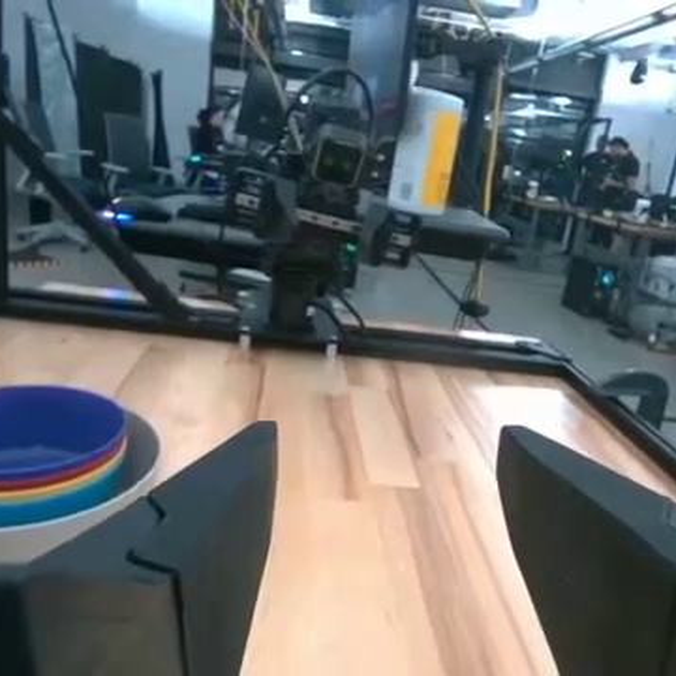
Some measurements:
What's the lateral misalignment of the dark blue bowl @ (x=10, y=429) relative to the jaws? -> 22.3 cm to the left
